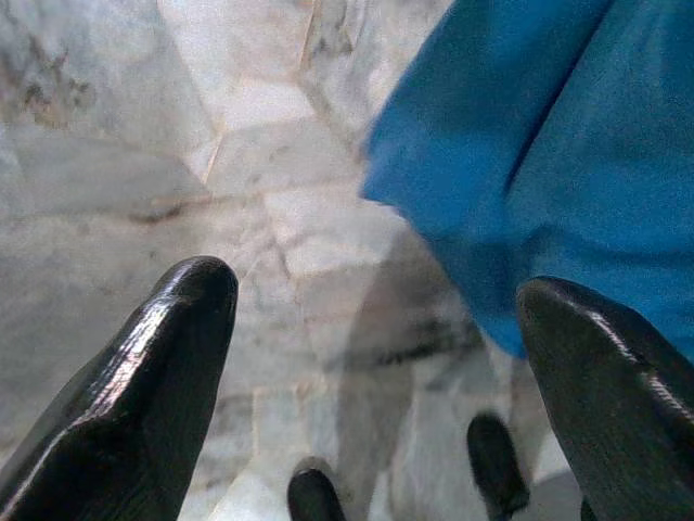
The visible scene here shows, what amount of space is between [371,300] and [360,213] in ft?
0.49

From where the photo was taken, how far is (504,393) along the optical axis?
2.267 ft

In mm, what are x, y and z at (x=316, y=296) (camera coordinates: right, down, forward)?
(-50, 58, 699)

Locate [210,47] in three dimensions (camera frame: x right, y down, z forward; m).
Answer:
(-0.249, -0.391, 0.788)

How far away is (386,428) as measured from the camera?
26.03 inches

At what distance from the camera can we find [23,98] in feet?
2.39

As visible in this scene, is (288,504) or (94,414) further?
(288,504)

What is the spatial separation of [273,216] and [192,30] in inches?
15.41

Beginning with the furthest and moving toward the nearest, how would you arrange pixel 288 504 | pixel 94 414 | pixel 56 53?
pixel 56 53, pixel 288 504, pixel 94 414

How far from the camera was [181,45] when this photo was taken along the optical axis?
2.570 ft

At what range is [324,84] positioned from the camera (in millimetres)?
791

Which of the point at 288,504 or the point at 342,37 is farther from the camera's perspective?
the point at 342,37

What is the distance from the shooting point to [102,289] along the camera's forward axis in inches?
26.44

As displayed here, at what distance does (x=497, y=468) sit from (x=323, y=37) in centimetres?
80.0

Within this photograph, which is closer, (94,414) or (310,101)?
(94,414)

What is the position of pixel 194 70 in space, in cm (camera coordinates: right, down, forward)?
(-27.4, -34.3, 77.4)

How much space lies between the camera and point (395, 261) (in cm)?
72.8

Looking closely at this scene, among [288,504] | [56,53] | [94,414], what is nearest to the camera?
[94,414]

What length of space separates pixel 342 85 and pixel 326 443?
2.014ft

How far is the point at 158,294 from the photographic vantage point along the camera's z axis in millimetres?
78

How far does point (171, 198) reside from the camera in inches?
28.10

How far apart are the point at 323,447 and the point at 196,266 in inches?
24.43

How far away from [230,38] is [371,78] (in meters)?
0.27
